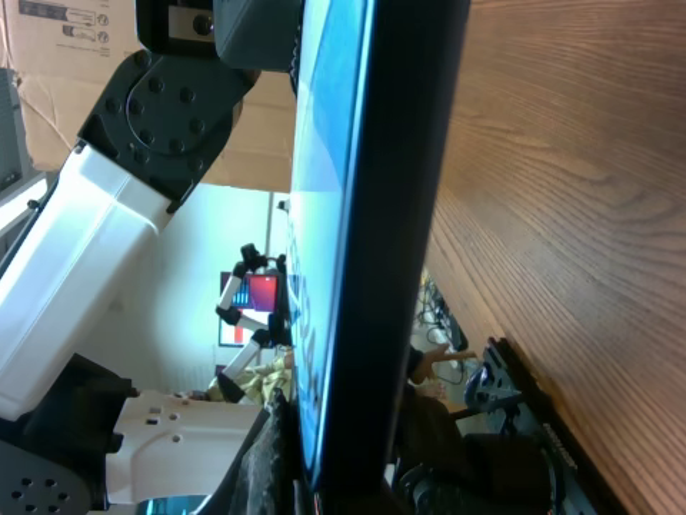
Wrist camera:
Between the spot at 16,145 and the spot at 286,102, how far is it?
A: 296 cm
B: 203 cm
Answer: A
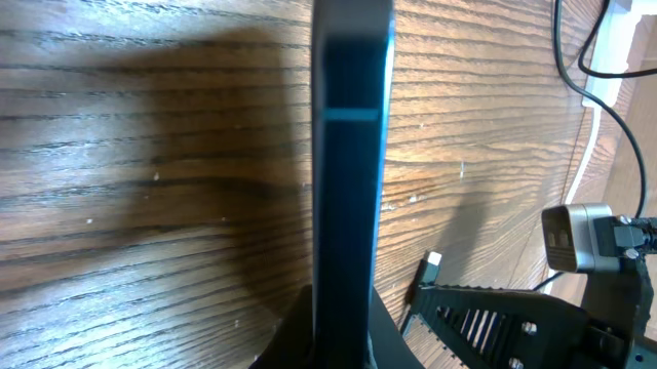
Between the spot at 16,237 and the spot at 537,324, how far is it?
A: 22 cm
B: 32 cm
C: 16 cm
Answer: A
